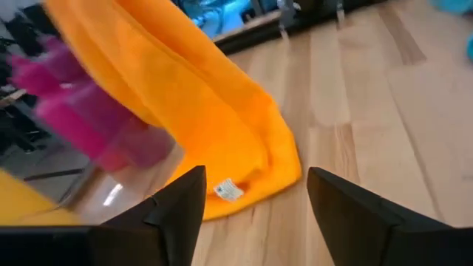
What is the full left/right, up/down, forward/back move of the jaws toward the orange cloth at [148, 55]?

The three-part move needed to put the fingertips on the orange cloth at [148, 55] is 3.6 inches left, 1.9 inches up and 5.1 inches forward.

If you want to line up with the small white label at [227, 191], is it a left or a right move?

To center on the small white label at [227, 191], the arm must translate left.

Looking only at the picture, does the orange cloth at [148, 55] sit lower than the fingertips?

No.

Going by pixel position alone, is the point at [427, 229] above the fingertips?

No.

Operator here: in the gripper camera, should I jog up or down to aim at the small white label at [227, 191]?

To point right at the small white label at [227, 191], the image-frame shift for the gripper is down.

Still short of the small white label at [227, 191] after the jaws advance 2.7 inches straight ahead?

Yes

